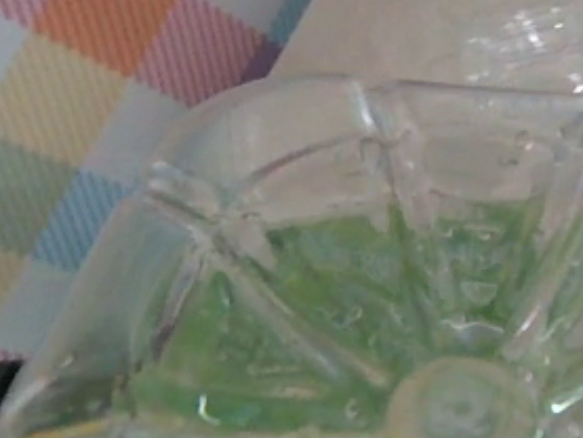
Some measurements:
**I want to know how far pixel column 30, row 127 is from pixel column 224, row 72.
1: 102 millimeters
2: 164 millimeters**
2: 164 millimeters

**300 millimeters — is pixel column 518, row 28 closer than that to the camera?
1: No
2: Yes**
1: No

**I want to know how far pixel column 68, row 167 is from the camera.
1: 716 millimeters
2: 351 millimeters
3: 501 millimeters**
1: 716 millimeters

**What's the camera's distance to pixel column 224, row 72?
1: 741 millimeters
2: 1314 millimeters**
1: 741 millimeters

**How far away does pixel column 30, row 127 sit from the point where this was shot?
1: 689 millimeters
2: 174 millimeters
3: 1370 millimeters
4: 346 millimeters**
1: 689 millimeters

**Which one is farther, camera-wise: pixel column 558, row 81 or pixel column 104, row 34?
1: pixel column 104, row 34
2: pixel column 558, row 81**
1: pixel column 104, row 34

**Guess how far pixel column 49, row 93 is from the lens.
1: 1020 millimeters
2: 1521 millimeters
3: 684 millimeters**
3: 684 millimeters

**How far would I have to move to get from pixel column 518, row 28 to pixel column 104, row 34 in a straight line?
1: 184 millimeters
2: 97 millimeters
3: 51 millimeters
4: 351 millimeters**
4: 351 millimeters

